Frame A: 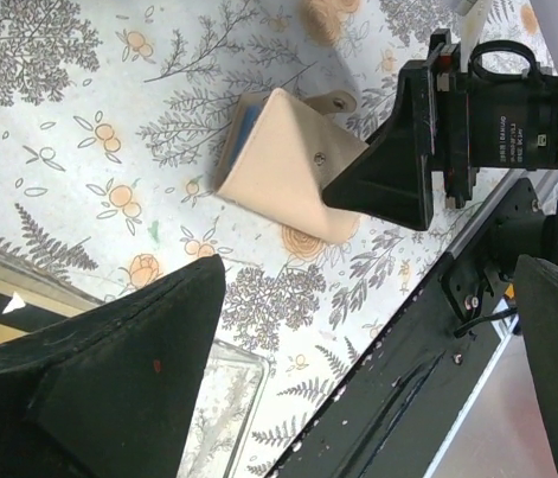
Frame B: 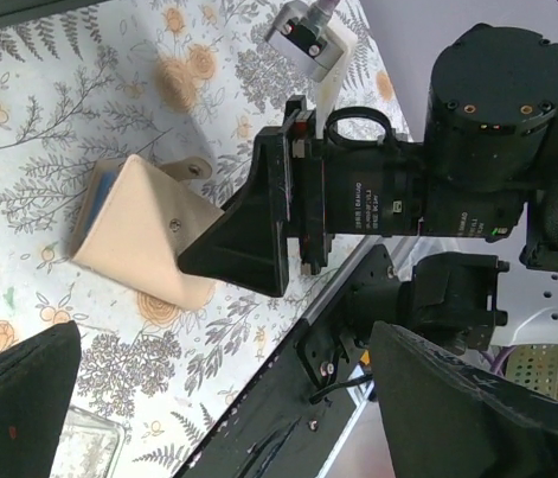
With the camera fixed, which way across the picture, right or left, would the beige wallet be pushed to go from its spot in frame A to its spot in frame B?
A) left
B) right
A) left
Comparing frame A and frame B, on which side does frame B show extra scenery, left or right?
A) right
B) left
A) right
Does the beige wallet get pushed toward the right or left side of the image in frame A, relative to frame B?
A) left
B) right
B) right
